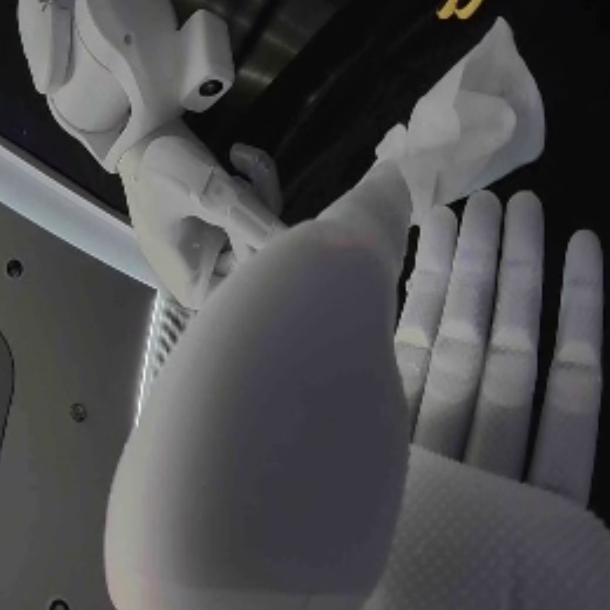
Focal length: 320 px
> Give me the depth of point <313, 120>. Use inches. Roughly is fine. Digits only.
44
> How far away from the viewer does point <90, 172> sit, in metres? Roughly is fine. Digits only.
1.29
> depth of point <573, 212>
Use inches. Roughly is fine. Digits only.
15
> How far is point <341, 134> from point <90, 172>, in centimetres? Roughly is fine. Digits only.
119
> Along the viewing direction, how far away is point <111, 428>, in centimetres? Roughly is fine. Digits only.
118
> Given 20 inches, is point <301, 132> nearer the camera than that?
no
